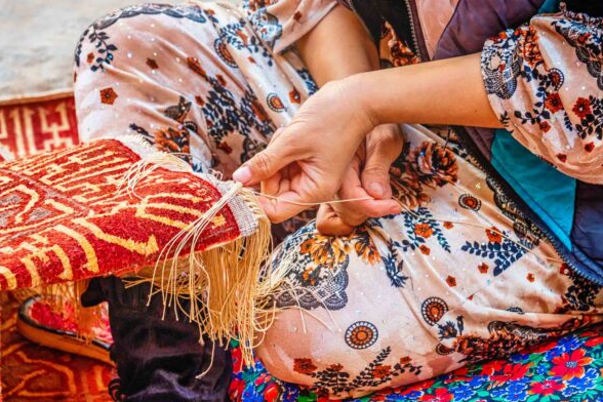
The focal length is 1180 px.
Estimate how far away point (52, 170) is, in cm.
124.3
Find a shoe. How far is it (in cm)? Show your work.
Location: (64, 327)
Edge pixels: (18, 310), (111, 346)
Apparent size = √((111 - 18)² + (346 - 310)²) = 100 px
Physical size ≈ 13.0 cm
Depth = focal length × physical size / apparent size = 1180 × 13.0 / 100 = 153.4 cm
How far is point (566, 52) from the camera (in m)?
1.188
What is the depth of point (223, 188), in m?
1.209
